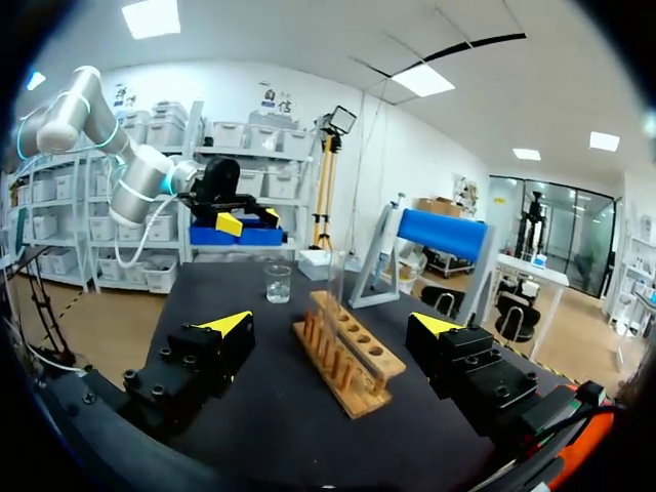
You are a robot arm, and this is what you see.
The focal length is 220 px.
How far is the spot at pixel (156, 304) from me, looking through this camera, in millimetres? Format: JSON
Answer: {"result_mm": 1368}
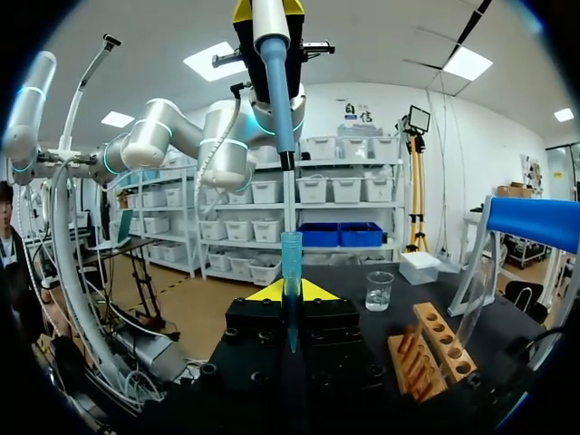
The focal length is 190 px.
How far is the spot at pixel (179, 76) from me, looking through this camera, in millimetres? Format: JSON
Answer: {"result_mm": 1684}
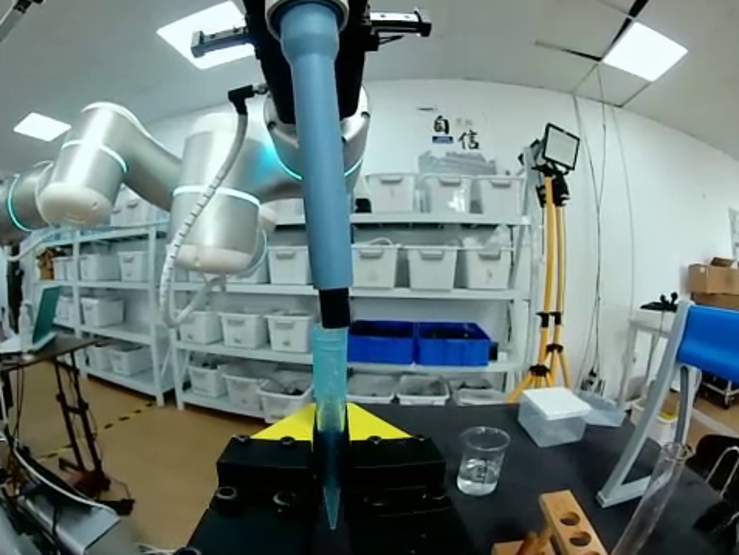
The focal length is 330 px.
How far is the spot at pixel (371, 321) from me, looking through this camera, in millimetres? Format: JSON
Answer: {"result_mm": 2320}
